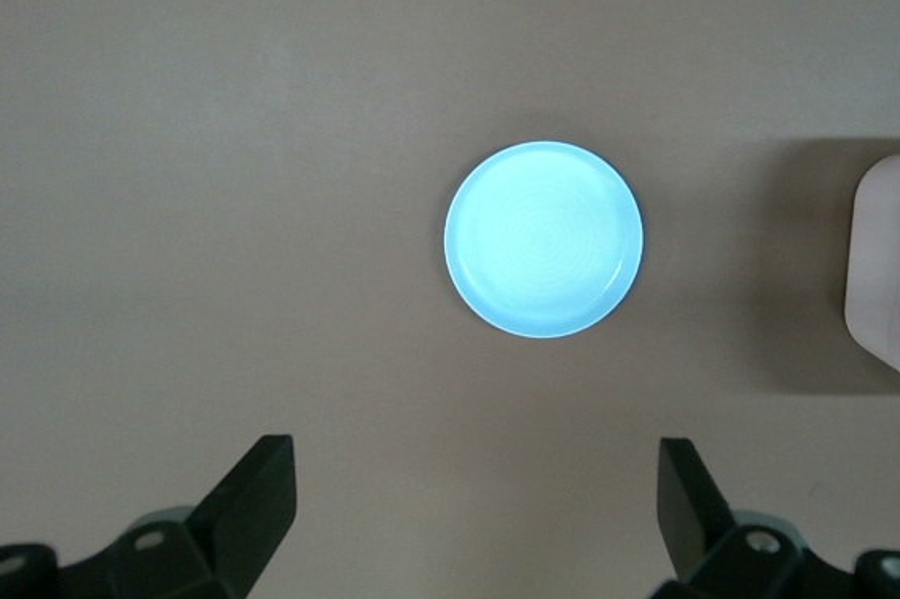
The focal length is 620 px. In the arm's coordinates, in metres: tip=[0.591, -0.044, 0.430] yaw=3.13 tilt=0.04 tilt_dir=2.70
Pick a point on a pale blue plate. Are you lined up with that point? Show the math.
Pale blue plate: at (543, 223)
Where the gripper would land: (490, 258)
Gap right in the picture ≈ 0.052 m
Gap up in the picture ≈ 0.033 m
Picture right, in the arm's axes = (cos(yaw), sin(yaw)) = (cos(3.13), sin(3.13)) = (-1.000, 0.012)
Picture up, in the arm's axes = (-sin(yaw), cos(yaw)) = (-0.012, -1.000)
Move = gap right × picture right + gap up × picture up = 0.052 × (-1.000, 0.012) + 0.033 × (-0.012, -1.000) = (-0.052, -0.032) m
Goal = tip + move = (0.591, -0.044) + (-0.052, -0.032) = (0.539, -0.076) m
Length of the move = √((-0.052)² + (-0.032)²) = 0.061 m
Lined up (within 0.02 m)? 0.061 ≥ 0.02, so no
